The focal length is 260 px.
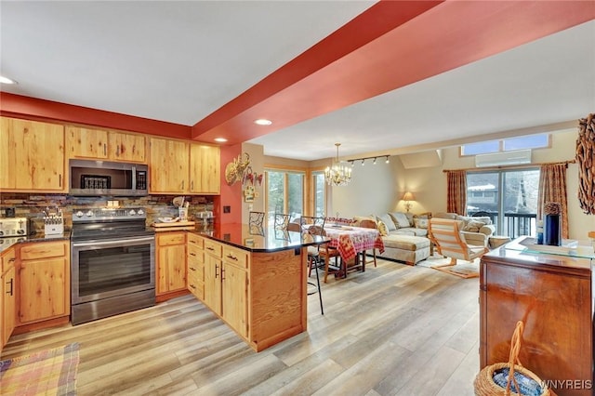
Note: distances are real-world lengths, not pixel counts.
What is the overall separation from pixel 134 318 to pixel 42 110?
2397 mm

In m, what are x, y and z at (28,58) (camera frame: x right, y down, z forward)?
(-1.98, -1.03, 1.93)

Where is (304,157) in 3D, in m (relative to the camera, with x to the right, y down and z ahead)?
(0.19, -1.10, 7.12)

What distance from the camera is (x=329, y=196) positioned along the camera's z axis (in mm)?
7223

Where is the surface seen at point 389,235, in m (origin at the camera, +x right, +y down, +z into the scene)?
(2.11, 0.87, 6.02)

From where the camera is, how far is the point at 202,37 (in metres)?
1.71

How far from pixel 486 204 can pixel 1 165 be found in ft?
30.6

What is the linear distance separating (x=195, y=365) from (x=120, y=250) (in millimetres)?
1650

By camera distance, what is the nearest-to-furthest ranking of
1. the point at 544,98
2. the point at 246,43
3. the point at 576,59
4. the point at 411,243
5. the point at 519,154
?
the point at 246,43
the point at 576,59
the point at 544,98
the point at 411,243
the point at 519,154

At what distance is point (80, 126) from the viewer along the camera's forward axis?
9.73ft

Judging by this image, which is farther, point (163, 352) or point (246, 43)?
point (163, 352)

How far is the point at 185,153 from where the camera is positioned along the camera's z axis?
12.1 ft

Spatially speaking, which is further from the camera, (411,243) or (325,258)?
(411,243)

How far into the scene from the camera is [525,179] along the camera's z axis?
657cm

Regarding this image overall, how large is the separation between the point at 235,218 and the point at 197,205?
621 millimetres

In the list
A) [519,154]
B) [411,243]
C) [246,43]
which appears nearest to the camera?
[246,43]

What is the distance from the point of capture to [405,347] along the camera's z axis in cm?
236

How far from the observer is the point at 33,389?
5.95 ft

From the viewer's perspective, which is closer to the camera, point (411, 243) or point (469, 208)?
point (411, 243)

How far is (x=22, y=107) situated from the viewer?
262 cm

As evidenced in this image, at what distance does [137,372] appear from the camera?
2012mm

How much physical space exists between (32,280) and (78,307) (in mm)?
491

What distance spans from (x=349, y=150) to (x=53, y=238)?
16.8ft
